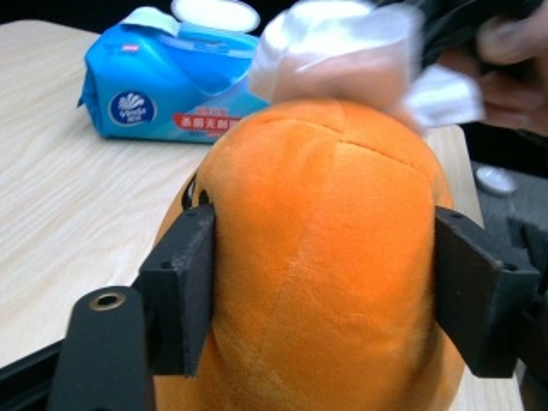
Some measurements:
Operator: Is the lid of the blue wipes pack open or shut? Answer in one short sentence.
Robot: The lid of the wipes pack is open.
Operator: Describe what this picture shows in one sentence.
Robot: A black gripper is around a soft orange plush object at a light wood-grain table, with a blue pack of Vinda wipes behind it and a hand and some white, filmy material near the top.
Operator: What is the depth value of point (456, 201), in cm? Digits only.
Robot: 31.2
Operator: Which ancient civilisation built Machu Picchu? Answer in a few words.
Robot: The Inca civilisation
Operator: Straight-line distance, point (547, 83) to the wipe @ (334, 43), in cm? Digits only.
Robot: 14.1
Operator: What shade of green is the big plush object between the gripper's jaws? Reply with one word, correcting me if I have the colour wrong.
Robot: Orange
